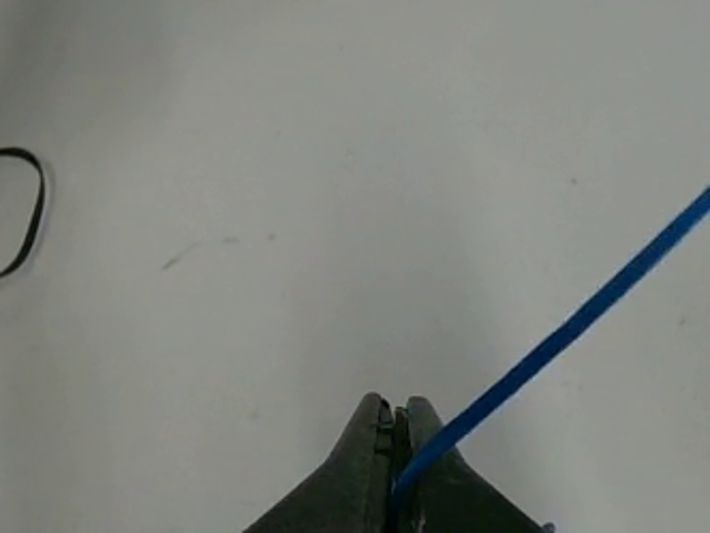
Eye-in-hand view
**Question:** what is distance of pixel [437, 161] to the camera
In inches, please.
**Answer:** 16.8 inches.

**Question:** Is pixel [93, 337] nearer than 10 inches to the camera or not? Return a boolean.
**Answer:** False

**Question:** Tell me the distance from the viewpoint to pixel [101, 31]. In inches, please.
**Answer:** 20.4 inches.

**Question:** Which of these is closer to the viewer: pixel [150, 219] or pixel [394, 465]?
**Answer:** Pixel [394, 465].

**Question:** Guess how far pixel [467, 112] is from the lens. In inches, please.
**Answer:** 17.1 inches.

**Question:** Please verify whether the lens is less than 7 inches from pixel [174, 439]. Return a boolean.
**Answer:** False

